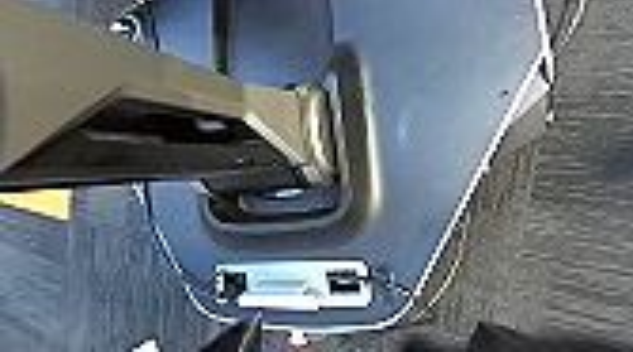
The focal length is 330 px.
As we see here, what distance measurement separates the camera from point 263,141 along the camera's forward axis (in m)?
0.32

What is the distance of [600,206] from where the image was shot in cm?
53.3

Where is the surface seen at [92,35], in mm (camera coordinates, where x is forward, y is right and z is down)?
(164, -113, -71)

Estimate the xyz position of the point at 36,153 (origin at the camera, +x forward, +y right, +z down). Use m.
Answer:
(0.141, -0.122, -0.010)

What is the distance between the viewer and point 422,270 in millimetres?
398

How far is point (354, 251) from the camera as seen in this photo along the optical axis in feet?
1.40

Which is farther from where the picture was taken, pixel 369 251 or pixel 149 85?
pixel 369 251

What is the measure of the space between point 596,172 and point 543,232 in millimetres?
124

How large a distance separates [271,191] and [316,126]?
0.12 m

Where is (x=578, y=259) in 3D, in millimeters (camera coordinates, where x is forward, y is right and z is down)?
(543, 425, 136)

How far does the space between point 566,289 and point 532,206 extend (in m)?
0.14

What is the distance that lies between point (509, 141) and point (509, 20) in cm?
14.1

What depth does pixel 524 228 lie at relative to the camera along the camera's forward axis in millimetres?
576

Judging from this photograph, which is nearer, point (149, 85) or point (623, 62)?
point (149, 85)

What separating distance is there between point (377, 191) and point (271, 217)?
6.39 inches

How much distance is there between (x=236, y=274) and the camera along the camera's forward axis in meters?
0.48

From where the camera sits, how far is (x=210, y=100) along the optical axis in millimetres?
249

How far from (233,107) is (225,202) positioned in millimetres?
250

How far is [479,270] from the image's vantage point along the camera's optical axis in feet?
1.97

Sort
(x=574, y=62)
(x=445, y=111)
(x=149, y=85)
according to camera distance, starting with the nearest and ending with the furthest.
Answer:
1. (x=149, y=85)
2. (x=445, y=111)
3. (x=574, y=62)

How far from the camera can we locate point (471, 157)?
0.39 m

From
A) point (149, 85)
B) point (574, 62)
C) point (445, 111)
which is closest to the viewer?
point (149, 85)

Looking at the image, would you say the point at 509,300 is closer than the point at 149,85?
No
